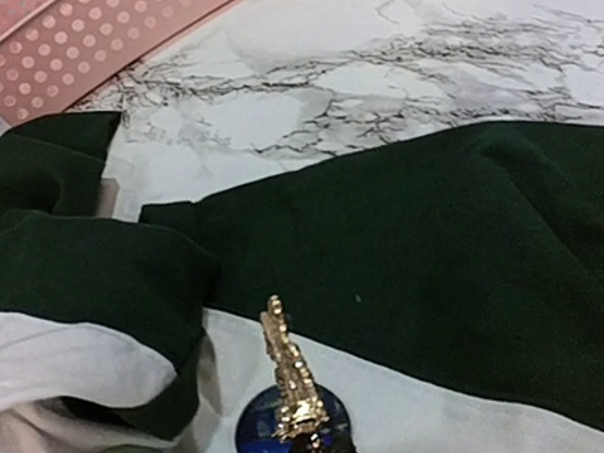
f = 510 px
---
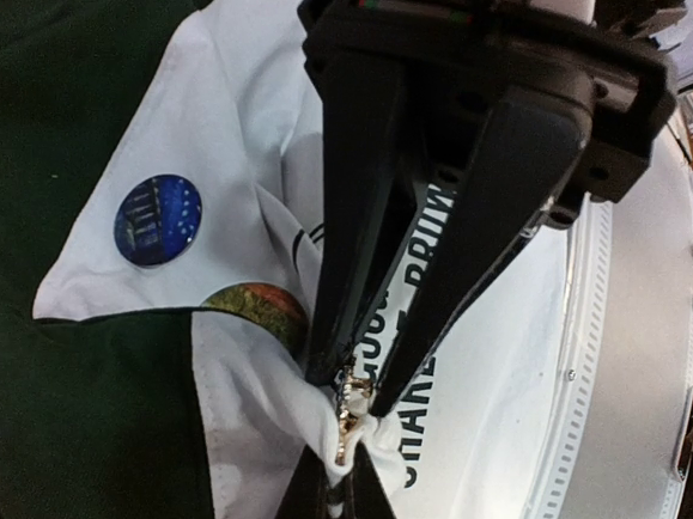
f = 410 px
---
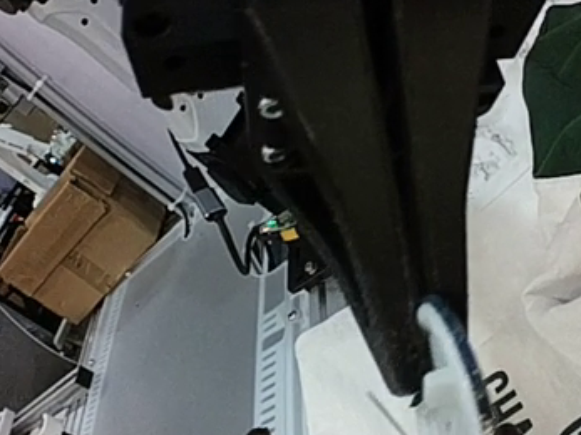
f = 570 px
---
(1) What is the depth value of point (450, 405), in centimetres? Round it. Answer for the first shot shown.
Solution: ~17 cm
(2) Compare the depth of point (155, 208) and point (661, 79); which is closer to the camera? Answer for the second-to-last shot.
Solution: point (661, 79)
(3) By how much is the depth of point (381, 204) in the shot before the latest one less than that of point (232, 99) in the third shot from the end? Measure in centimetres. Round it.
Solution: 21 cm
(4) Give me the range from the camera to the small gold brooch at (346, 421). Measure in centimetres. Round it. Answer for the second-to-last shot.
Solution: ~9 cm
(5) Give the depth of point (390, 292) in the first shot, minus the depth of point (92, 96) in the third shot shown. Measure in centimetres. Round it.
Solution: -54 cm
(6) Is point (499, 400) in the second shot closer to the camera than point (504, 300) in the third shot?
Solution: yes
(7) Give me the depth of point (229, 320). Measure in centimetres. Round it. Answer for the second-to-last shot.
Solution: ~11 cm
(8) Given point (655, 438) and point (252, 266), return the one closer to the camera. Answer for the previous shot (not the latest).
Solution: point (252, 266)
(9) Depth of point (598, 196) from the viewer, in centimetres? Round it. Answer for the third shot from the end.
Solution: ~19 cm
